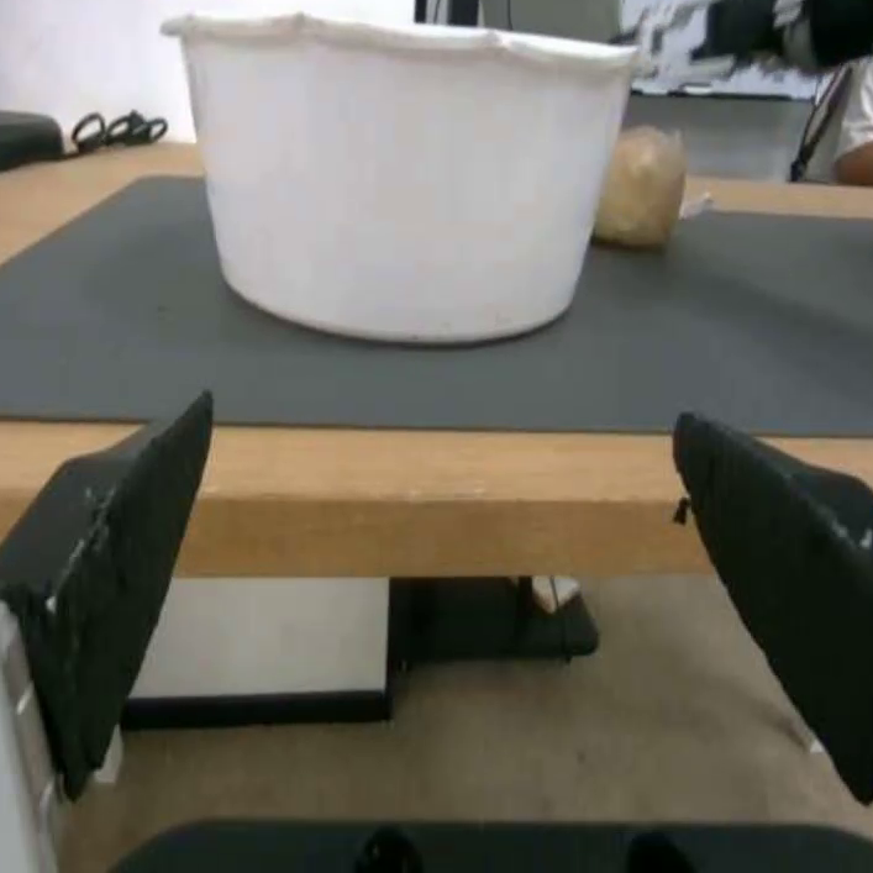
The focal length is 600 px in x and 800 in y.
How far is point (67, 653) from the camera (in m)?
0.078
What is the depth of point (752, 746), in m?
1.111
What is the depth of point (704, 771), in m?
1.069
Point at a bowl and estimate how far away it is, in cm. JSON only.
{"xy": [408, 180], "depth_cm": 24.0}
